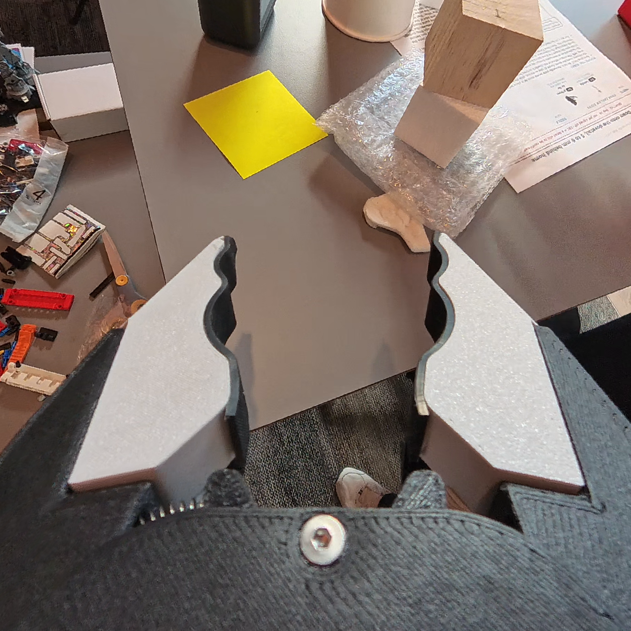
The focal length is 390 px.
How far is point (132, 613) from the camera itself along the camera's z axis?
5.0 centimetres

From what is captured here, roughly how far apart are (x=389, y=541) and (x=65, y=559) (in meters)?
0.043

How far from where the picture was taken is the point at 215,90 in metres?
0.281

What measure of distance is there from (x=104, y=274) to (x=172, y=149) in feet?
1.347

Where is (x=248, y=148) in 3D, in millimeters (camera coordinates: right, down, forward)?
(-48, -123, 270)

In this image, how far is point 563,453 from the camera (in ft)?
0.214

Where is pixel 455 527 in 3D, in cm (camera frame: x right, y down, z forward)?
(1.9, 2.7, 5.4)

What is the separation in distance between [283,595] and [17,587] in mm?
35

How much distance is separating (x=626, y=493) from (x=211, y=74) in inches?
13.27

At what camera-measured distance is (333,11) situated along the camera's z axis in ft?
1.022

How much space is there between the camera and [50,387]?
0.548 meters

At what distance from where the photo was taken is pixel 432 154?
0.272 meters

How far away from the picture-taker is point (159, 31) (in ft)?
0.950

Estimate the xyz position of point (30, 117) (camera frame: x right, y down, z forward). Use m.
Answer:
(-0.491, -0.349, 0.658)

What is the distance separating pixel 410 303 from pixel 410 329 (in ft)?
0.059

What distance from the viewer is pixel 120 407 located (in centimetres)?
7.7

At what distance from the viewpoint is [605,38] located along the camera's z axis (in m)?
0.367
